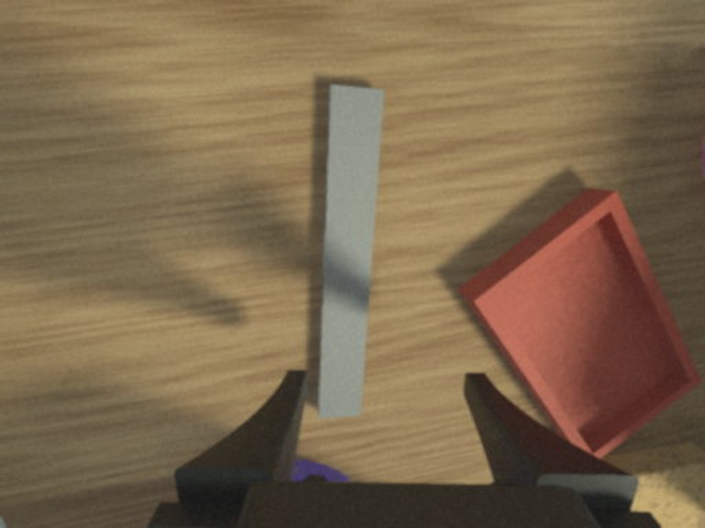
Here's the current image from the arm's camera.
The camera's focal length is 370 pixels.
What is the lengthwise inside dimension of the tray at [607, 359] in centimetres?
Roughly 10.1 centimetres.
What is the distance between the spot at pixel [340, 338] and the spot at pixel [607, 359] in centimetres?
Roughly 12.6 centimetres.
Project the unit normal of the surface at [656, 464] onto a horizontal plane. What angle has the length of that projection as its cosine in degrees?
Roughly 2 degrees.
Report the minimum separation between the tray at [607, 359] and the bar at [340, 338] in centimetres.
Roughly 3.8 centimetres.
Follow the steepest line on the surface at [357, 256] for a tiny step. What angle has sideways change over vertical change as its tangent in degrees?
Roughly 90 degrees.
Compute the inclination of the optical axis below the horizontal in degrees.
Roughly 71 degrees.
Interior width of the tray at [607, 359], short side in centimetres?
Roughly 5.6 centimetres.
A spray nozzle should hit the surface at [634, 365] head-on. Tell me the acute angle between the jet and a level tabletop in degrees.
Roughly 90 degrees.
